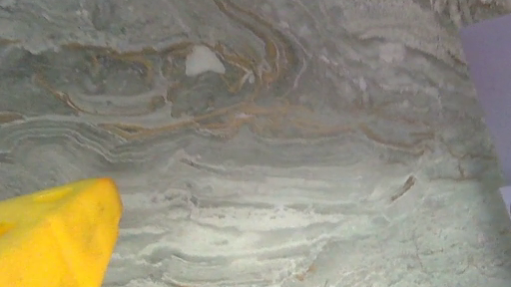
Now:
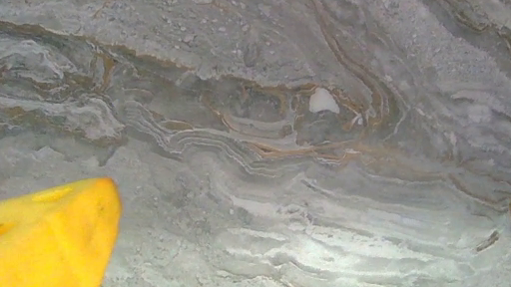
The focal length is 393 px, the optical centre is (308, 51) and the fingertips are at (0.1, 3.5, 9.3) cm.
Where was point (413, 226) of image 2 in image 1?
[320, 187]
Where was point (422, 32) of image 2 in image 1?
out of view
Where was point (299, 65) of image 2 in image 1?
[170, 20]
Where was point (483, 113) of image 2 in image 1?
[396, 51]
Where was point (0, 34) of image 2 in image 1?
out of view
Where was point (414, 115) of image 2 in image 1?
[317, 63]
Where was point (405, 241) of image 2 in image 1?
[312, 205]
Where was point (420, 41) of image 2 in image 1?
out of view
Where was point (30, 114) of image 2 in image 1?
out of view
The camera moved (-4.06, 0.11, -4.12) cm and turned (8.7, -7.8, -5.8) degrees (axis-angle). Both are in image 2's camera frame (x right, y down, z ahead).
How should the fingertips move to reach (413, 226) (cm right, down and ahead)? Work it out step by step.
Match in image 1: (320, 187)
Lens distortion: small
Without the rotation = (320, 187) rotated by (-8.7, 7.8, 5.8) degrees = (359, 264)
Parallax in x = 359 - 413 = -54 px
Pixels from centre = 359 - 308 = 51 px
Depth = (focal length * move right - pixels from centre * move ahead) / parallax = (393 * (-4.06) - 51 * (-4.12)) / (-54) = (-1595.58 - (-210.12)) / (-54) = -1385.46 / (-54) = 25.7 cm
Right of the camera ~ 7.0 cm
Down from the camera ~ 11.6 cm
Offset = (right, down, depth) - fingertips = (7.0, 11.6, 25.7) - (0.1, 3.5, 9.3) = (6.9, 8.1, 16.4) cm
Between the fingers? no
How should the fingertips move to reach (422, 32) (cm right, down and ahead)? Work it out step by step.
Match in image 1: out of view, so can't triangulate
Depth by eye ~ 32.0 cm
Right of the camera = (x - centre x) * depth / focal length = (422 - 308) * 32.0 / 393 = 9.3 cm
Down from the camera = (y - centre y) * depth / focal length = (32 - 51) * 32.0 / 393 = -1.5 cm
Offset = (right, down, depth) - fingertips = (9.3, -1.5, 32.0) - (0.1, 3.5, 9.3) = (9.2, -5.0, 22.7) cm
Between the fingers? no
